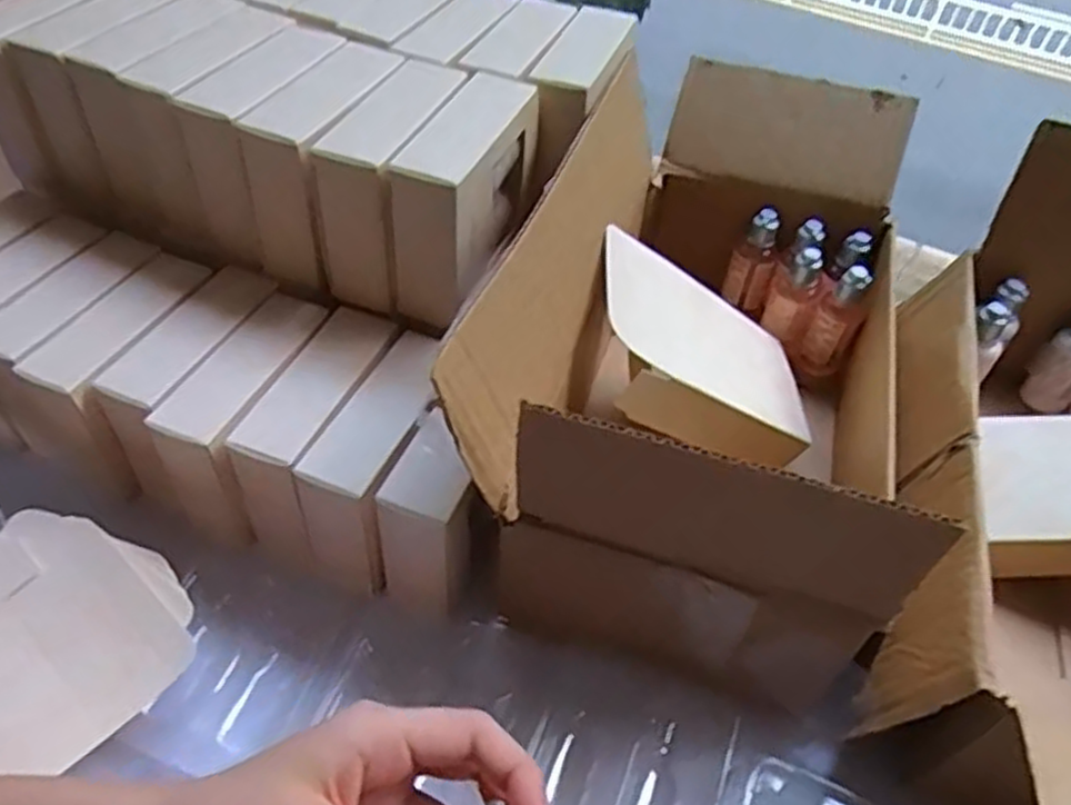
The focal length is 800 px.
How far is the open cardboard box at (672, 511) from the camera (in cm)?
45.7
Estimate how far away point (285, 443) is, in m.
0.401
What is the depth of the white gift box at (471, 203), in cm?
41.8
